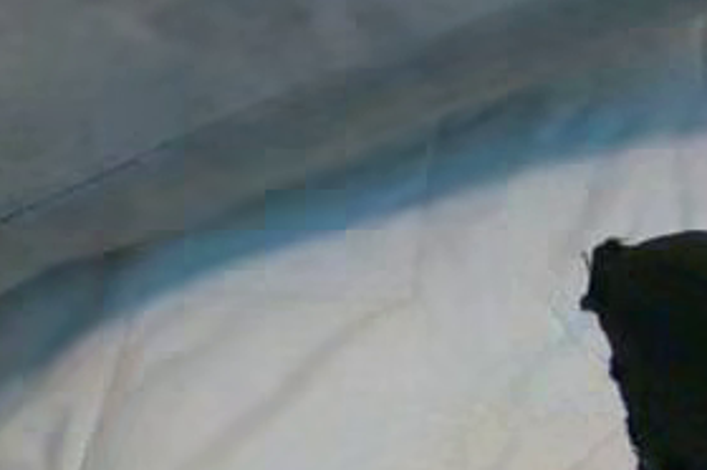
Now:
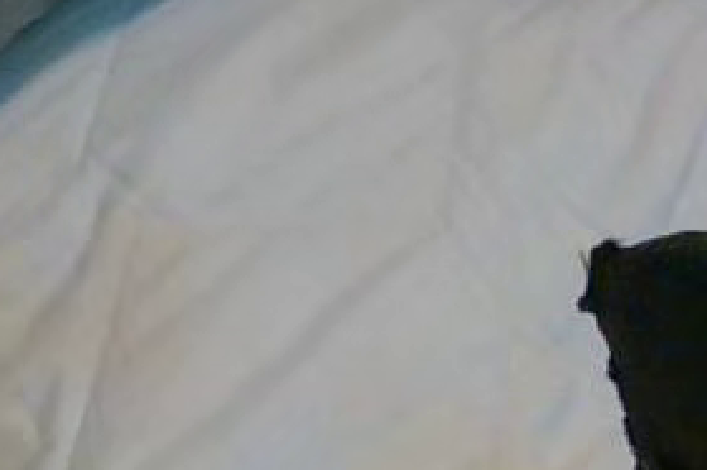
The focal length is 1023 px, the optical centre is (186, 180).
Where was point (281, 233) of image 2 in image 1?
[269, 293]
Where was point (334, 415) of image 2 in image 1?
[312, 455]
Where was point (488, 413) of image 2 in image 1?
[447, 457]
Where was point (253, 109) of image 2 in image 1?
hidden
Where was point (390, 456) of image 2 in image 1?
out of view
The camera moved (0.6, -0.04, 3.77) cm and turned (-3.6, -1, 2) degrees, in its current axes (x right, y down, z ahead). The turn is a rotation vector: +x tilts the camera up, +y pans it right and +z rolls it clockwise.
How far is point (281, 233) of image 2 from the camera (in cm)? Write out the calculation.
Same point in image 1: (269, 293)
Lens distortion: small
Without the rotation = (269, 293) rotated by (3.6, 1, -2) degrees = (289, 225)
Disparity in x = 289 - 281 = 8 px, too small to triangulate
Depth ≈ 28.8 cm
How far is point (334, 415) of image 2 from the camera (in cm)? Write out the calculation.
Same point in image 1: (312, 455)
Lens distortion: small
Without the rotation = (312, 455) rotated by (3.6, 1, -2) degrees = (336, 383)
Disparity in y = 383 - 415 = -32 px
Pixels from centre = 383 - 180 = 203 px
Depth = (focal length · move down - pixels from centre · move ahead) / disparity = (1023 · (-0.04) - 203 · 3.77) / (-32) = (-40.92 - 765.31) / (-32) = -806.23 / (-32) = 25.2 cm
